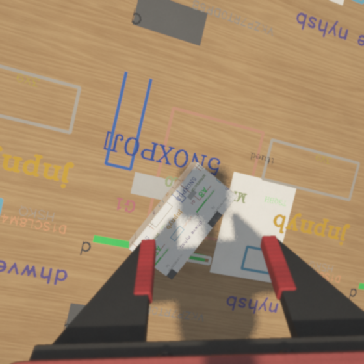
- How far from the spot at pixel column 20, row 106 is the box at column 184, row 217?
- 6.7 in
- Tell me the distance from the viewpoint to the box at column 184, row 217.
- 9.8 in
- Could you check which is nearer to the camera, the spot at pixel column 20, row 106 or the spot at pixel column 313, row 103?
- The spot at pixel column 20, row 106
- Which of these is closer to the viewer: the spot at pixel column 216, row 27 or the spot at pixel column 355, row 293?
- The spot at pixel column 216, row 27
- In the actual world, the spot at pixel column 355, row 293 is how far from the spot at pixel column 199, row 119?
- 10.2 in
